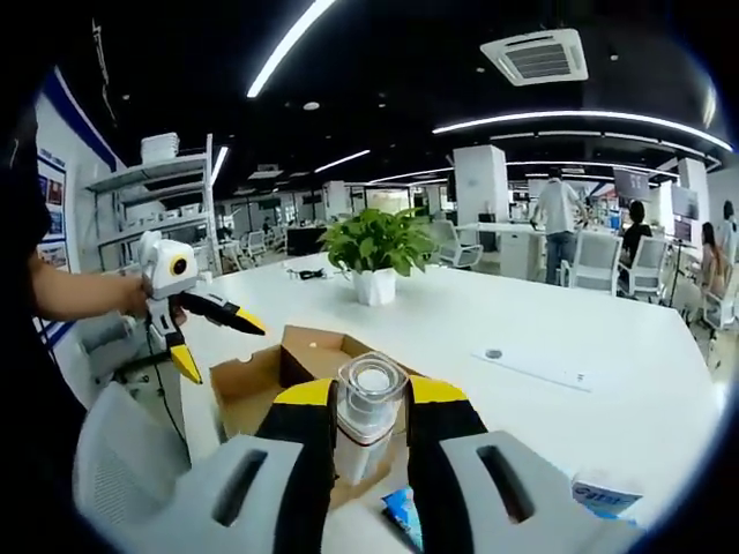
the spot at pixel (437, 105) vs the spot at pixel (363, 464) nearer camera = the spot at pixel (363, 464)
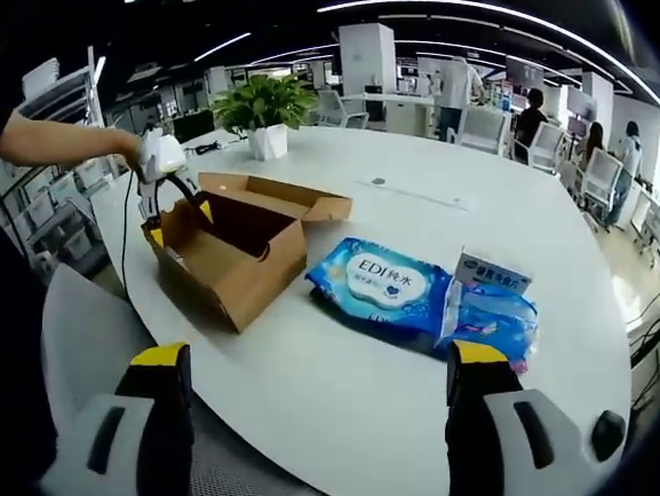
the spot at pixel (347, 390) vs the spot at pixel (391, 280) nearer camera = the spot at pixel (347, 390)
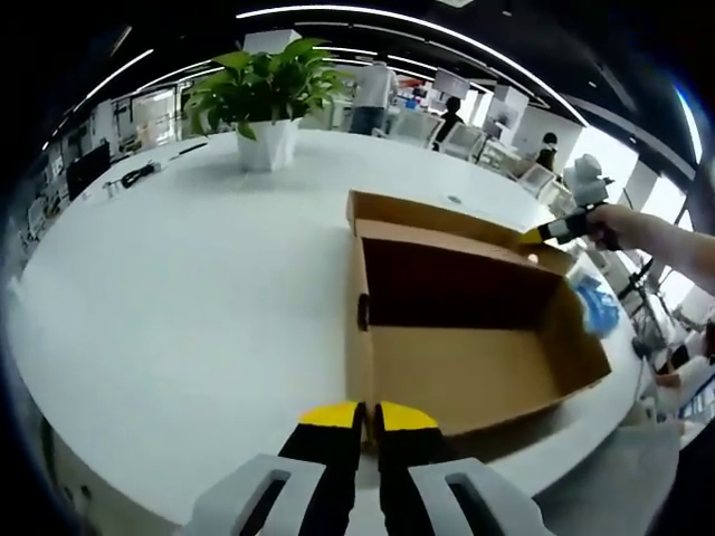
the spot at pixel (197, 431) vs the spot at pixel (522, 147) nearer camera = the spot at pixel (197, 431)
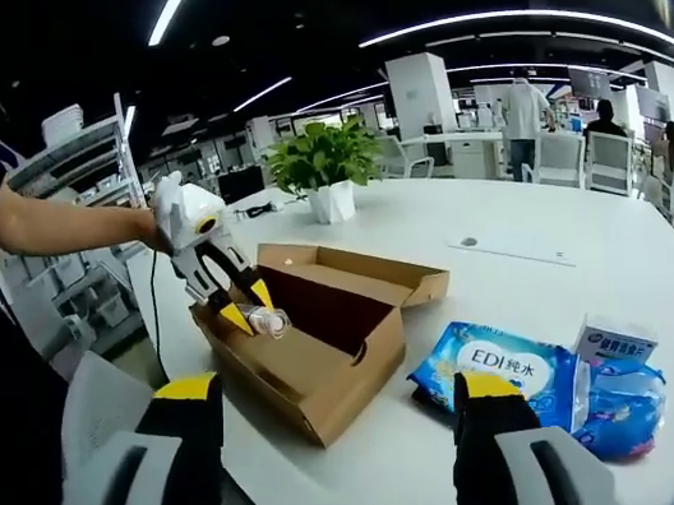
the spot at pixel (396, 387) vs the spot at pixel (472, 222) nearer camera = the spot at pixel (396, 387)
